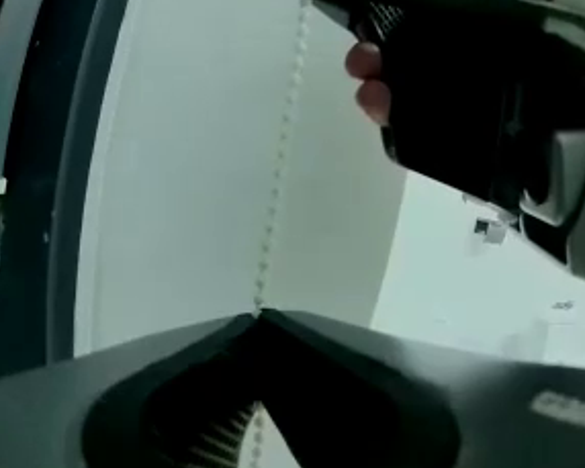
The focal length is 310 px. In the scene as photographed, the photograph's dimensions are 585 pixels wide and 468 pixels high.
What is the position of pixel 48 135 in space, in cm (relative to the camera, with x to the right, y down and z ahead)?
(-16.6, -6.1, 16.2)

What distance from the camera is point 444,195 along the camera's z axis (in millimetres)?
1797

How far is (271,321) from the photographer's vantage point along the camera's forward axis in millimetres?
105

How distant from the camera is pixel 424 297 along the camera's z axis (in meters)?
1.866

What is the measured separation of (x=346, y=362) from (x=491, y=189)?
0.087m

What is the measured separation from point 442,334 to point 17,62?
2.202 meters

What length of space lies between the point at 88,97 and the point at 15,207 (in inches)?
3.96

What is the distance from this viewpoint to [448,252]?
1.840m

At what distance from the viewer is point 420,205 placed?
1.816 meters

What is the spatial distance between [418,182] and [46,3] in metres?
1.906

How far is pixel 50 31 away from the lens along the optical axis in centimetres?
14.4

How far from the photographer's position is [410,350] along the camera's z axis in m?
0.084

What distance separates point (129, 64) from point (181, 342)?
214mm

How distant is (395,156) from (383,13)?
2.22 inches

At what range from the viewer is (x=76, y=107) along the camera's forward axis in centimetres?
16.3

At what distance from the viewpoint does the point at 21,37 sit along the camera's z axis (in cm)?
12.4

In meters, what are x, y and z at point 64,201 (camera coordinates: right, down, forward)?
(-0.157, -0.017, 0.178)

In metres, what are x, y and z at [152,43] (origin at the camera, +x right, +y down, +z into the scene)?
(-0.106, -0.145, 0.190)
